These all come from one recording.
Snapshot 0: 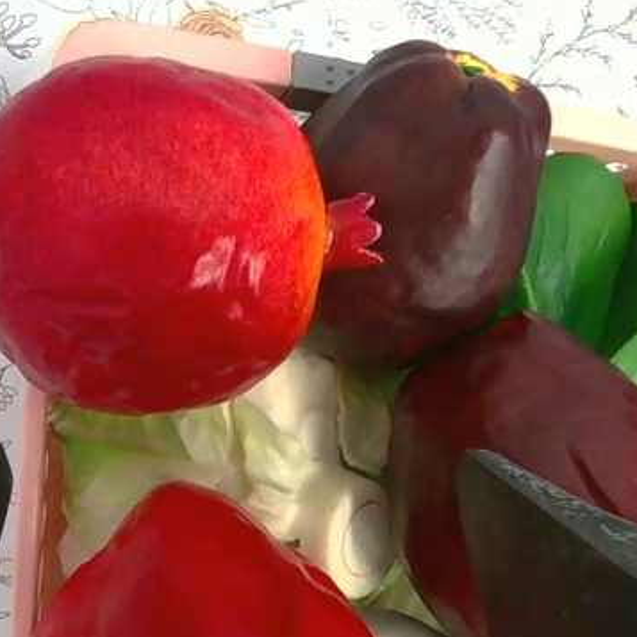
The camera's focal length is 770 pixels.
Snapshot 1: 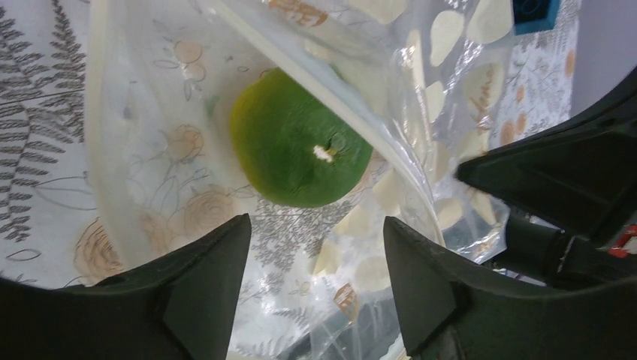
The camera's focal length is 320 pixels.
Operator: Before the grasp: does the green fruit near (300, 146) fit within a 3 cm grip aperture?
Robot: no
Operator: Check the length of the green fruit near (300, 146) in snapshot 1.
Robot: 7.5 cm
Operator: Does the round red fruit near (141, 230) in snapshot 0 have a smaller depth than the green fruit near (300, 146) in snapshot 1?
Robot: yes
